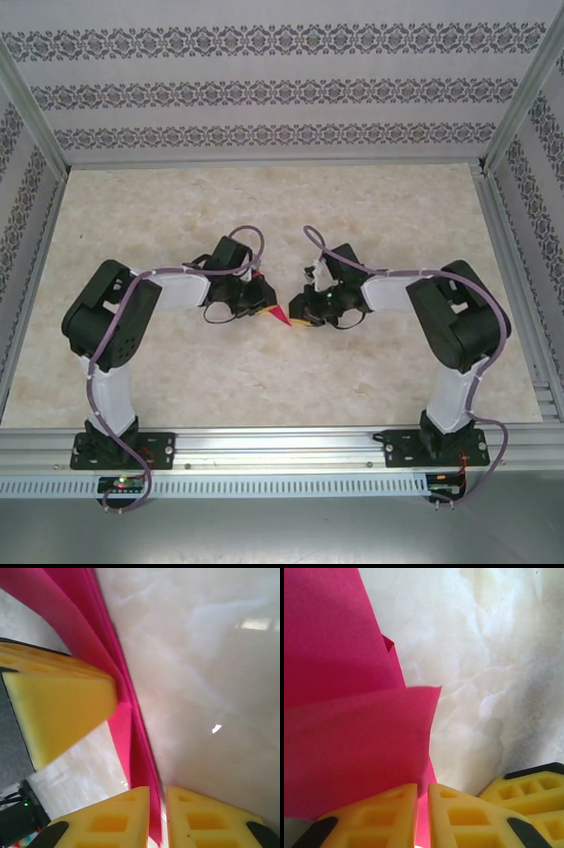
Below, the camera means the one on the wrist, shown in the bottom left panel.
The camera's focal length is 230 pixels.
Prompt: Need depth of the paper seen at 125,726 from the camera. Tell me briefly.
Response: The paper seen at 125,726 sits about 10.0 cm away.

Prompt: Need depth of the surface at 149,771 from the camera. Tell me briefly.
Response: The surface at 149,771 sits about 9.6 cm away.

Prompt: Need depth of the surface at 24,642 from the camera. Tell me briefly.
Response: The surface at 24,642 sits about 20.2 cm away.

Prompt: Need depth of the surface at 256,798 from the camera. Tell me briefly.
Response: The surface at 256,798 sits about 6.2 cm away.

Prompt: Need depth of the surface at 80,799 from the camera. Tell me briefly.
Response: The surface at 80,799 sits about 20.1 cm away.

